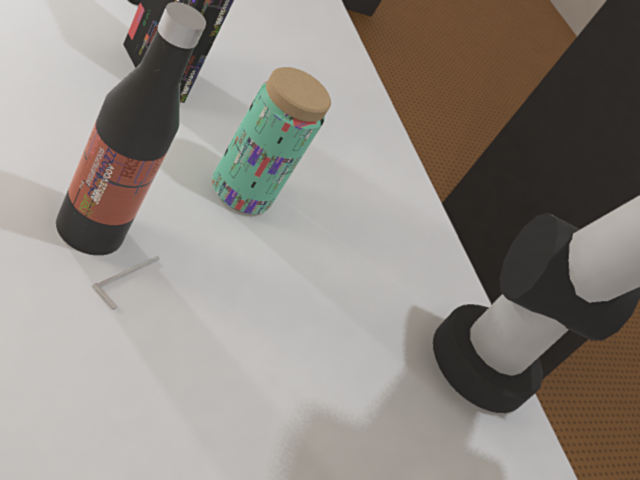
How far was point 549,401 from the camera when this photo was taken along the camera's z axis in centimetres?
235.1

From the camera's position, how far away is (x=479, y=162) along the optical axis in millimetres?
2573

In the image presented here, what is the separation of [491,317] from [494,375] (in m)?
0.06

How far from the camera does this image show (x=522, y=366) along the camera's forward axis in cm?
81.8

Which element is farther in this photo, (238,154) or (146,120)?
(238,154)

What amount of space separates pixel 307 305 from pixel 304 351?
57 mm

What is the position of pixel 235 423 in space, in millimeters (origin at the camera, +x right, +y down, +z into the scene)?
(-67, 146, 678)

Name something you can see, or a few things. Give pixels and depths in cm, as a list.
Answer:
- bottle (130, 139): 63.9 cm

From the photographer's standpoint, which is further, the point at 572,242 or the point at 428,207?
the point at 428,207

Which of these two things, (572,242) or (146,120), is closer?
(146,120)

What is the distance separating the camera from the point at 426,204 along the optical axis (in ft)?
3.36

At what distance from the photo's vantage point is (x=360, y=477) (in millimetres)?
701

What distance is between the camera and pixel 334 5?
1.27 metres

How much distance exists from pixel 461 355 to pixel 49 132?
0.44 meters

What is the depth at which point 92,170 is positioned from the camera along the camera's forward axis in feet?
2.19

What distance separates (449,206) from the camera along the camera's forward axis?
2.67m

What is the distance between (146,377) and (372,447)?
0.20 meters

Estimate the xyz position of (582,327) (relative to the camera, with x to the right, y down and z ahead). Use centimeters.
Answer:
(23.5, 7.8, 76.1)
